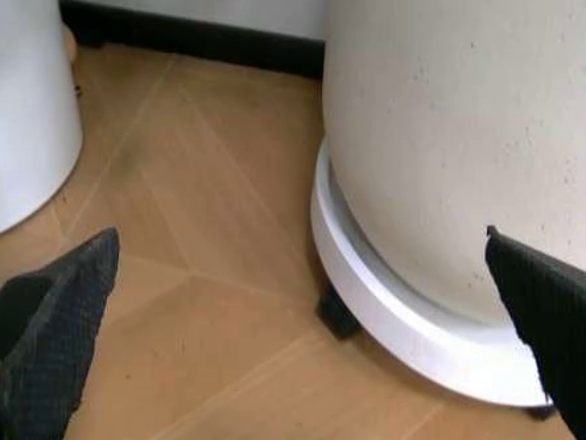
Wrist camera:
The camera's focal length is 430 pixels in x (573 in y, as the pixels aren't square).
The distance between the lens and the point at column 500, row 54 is 28.2 cm.
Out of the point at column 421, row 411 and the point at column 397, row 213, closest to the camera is the point at column 397, row 213.
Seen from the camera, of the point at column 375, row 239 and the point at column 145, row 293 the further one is the point at column 145, row 293.
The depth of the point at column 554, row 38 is 26.4 cm.
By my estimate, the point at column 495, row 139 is 30.5 cm from the camera.
